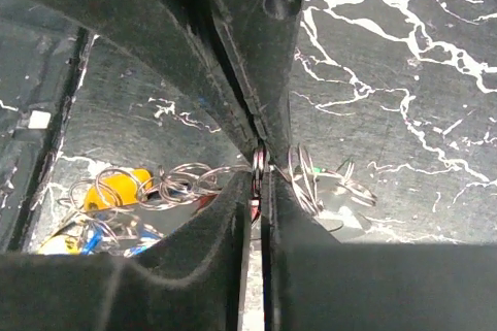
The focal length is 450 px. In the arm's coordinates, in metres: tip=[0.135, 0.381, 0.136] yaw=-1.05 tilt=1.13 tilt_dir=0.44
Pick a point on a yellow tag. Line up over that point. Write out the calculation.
Yellow tag: pixel (119, 181)
Going straight down, the gripper lands at: (228, 206)
Error right in the image ~ -0.063 m
Error up in the image ~ 0.013 m
Image right, in the arm's axes = (cos(yaw), sin(yaw)) = (cos(-1.05), sin(-1.05)) = (0.498, -0.867)
Image up, in the arm's axes = (-sin(yaw), cos(yaw)) = (0.867, 0.498)
Move = error right * image right + error up * image up = -0.063 * (0.498, -0.867) + 0.013 * (0.867, 0.498) = (-0.020, 0.061) m
Target = tip + move = (0.135, 0.381) + (-0.020, 0.061) = (0.115, 0.442) m
Distance to move = sqrt((-0.020)**2 + 0.061**2) = 0.064 m
Lined up before moving (within 0.02 m)? 0.064 >= 0.02, so no
